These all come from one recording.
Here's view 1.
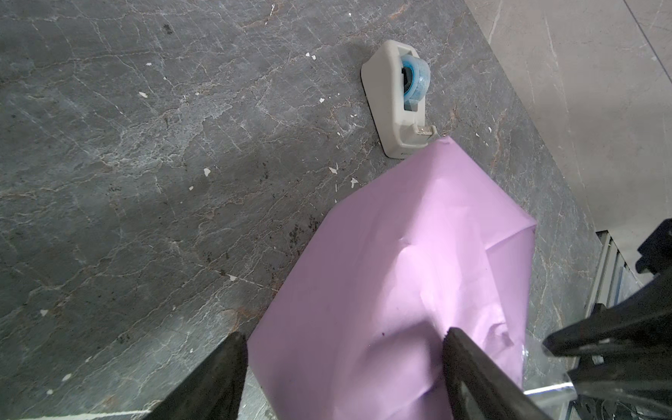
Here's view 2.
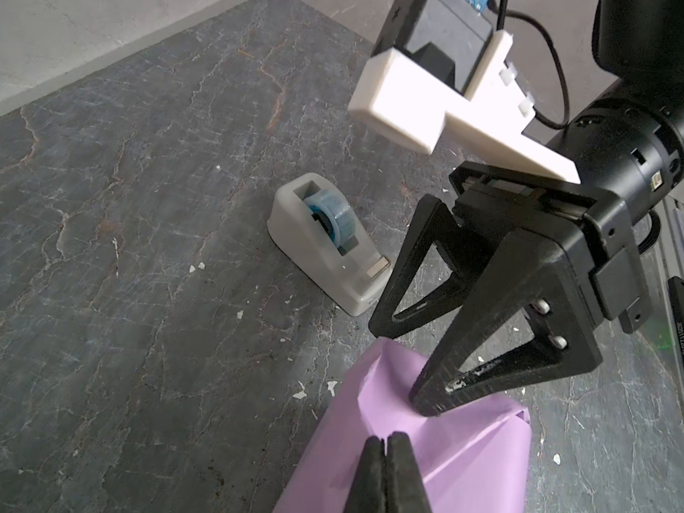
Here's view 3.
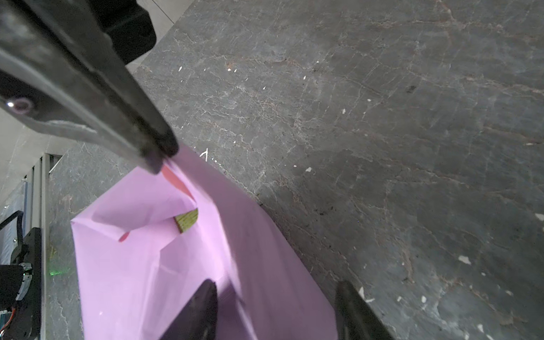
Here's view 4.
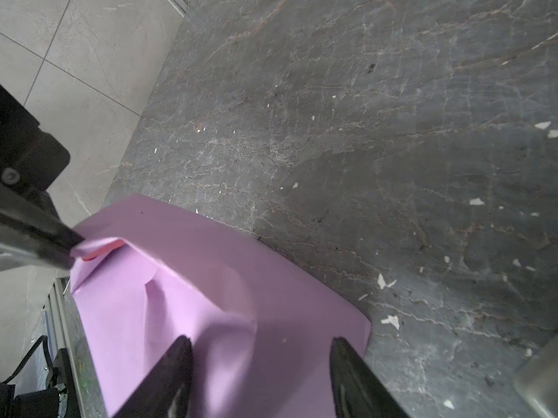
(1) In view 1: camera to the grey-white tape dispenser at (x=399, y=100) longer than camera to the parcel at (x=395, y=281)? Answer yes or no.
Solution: yes
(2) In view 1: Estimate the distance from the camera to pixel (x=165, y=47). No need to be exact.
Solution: 21 centimeters
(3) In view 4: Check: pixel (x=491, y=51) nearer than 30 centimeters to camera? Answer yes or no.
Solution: yes
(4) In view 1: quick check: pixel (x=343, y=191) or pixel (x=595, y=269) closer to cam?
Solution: pixel (x=343, y=191)
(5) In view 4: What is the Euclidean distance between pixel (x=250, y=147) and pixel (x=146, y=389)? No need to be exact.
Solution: 26 centimeters
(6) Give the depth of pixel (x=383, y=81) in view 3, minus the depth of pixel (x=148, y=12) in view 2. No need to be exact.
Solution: -22 centimeters
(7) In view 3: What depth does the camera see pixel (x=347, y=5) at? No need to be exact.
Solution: 29 centimeters
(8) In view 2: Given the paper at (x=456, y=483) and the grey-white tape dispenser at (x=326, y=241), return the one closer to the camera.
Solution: the paper
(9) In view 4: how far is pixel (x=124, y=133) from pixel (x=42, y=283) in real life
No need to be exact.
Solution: 40 centimeters
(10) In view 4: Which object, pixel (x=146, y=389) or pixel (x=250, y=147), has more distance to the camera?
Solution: pixel (x=250, y=147)
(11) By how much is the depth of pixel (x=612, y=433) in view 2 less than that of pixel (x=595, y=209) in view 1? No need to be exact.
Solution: 25 centimeters
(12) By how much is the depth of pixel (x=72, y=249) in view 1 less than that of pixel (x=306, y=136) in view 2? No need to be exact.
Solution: 26 centimeters
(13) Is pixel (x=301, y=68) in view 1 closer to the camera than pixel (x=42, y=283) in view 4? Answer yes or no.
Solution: yes
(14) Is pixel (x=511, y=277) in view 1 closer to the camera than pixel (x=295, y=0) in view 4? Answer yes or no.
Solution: yes
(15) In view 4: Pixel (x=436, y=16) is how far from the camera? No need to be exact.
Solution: 21 centimeters
